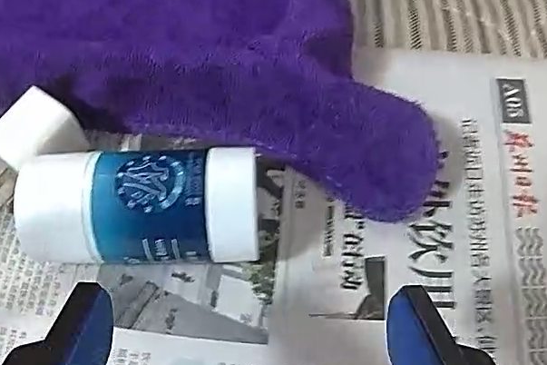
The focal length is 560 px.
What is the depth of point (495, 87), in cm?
20.7
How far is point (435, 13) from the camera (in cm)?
24.1
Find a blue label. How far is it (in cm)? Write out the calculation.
Pixel: (145, 195)
Edges: (91, 209), (204, 206)
Span in pixels = sqrt((204 - 91)**2 + (209 - 206)**2) = 113 px
Physical span ~ 3.3 cm
Depth = focal length * physical span / span in pixels = 560 * 3.3 / 113 = 16.4 cm
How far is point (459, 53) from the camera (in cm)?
22.1
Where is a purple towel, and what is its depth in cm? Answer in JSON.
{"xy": [200, 19], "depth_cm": 23.8}
